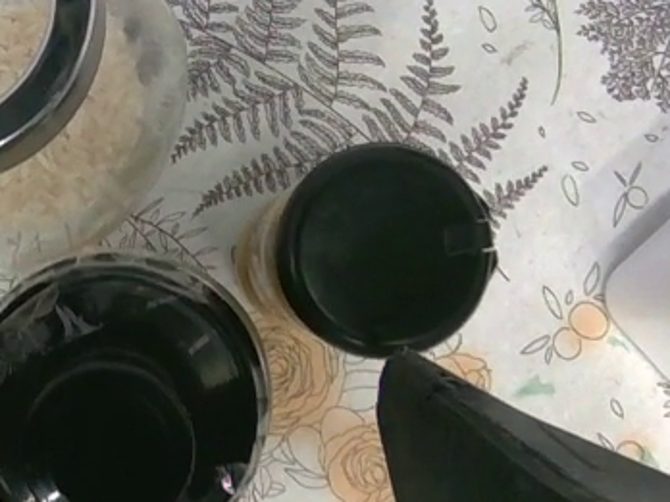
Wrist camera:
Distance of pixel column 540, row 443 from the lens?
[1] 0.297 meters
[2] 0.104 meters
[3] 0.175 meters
2
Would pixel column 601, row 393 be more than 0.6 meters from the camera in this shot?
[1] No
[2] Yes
1
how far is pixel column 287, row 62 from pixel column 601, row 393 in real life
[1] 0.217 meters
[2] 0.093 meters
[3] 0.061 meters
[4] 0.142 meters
4
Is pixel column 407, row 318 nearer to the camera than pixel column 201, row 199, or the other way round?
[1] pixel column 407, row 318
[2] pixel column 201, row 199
1
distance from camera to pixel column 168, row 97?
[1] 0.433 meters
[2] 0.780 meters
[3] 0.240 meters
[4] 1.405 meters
3
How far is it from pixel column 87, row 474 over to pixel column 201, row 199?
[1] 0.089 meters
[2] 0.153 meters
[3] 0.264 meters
2
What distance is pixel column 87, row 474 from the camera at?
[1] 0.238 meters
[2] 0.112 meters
2
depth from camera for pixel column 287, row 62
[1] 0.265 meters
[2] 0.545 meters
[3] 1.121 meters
1
